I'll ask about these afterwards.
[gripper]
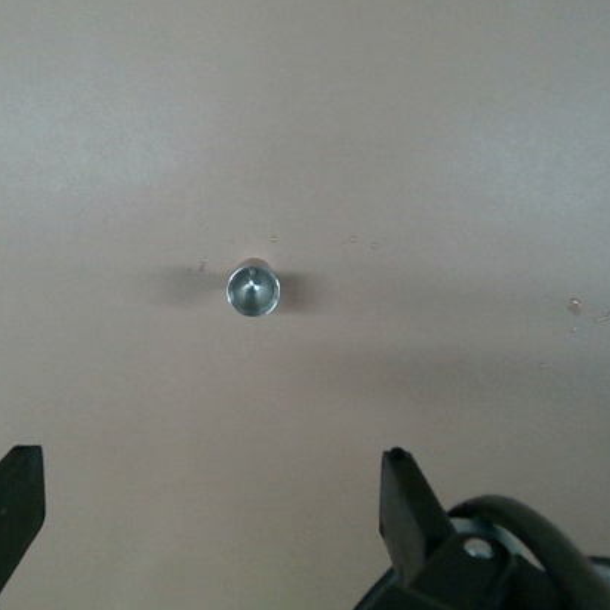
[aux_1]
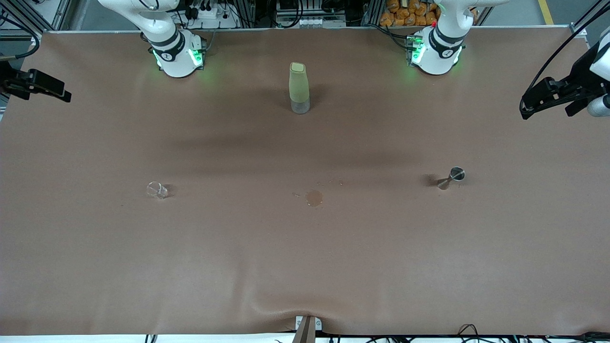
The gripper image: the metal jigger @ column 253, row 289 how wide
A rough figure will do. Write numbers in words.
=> five centimetres
